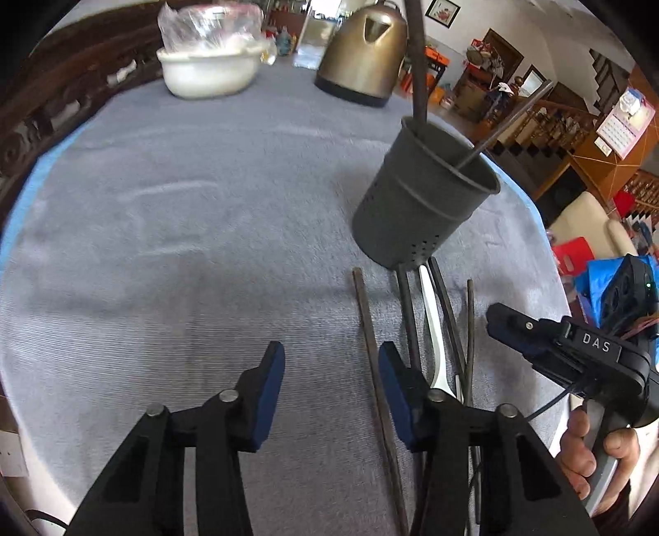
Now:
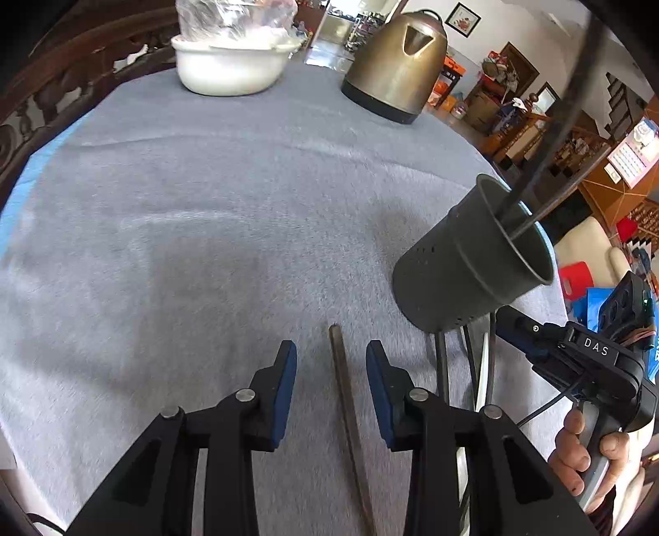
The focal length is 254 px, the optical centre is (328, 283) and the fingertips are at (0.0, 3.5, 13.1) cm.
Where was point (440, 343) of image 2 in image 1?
[401, 277]
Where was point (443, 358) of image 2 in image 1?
[406, 289]
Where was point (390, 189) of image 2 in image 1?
[355, 158]
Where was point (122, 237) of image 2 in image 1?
[122, 207]
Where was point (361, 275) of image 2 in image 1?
[322, 221]
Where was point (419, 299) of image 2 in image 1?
[377, 237]
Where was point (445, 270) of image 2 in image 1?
[392, 203]
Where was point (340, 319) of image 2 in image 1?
[301, 254]
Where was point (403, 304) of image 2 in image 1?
[362, 243]
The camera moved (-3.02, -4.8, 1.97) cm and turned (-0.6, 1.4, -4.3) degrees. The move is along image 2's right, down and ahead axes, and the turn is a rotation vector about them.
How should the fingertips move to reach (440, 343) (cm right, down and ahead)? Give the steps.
Same point in image 1: (401, 277)
Lens distortion: too large to triangulate
Estimated depth ≈ 17.4 cm
Right of the camera ≈ 8.4 cm
Down from the camera ≈ 4.5 cm
Offset = (right, down, depth) - fingertips = (8.4, 4.5, 17.4) - (0.0, 3.5, 13.1) = (8.4, 1.0, 4.3) cm
Between the fingers? no
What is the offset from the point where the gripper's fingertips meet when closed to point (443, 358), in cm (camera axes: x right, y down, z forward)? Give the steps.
Same point in image 1: (406, 289)
Lens distortion: too large to triangulate
Estimated depth ≈ 16.9 cm
Right of the camera ≈ 8.5 cm
Down from the camera ≈ 5.5 cm
Offset = (right, down, depth) - fingertips = (8.5, 5.5, 16.9) - (0.0, 3.5, 13.1) = (8.5, 2.0, 3.8) cm
Between the fingers? no
